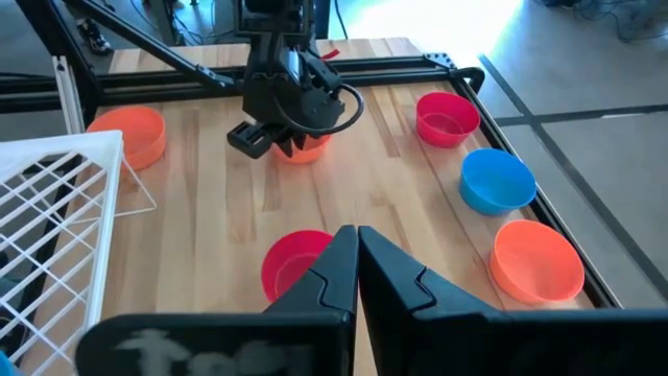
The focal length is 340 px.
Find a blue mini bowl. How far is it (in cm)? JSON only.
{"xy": [497, 182], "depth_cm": 57.8}
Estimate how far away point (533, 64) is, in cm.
248.8
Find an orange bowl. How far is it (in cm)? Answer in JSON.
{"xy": [537, 267], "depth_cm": 48.9}
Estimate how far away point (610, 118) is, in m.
2.162
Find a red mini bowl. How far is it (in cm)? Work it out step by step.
Position in the image: (295, 251)
Edges: (262, 285), (317, 230)
Apparent size = sqrt((317 - 262)^2 + (285 - 230)^2) = 78 px
Actual size ≈ 9.9 cm
Distance = focal length * actual size / apparent size = 340 * 9.9 / 78 = 43.2 cm
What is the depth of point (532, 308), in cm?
46.3
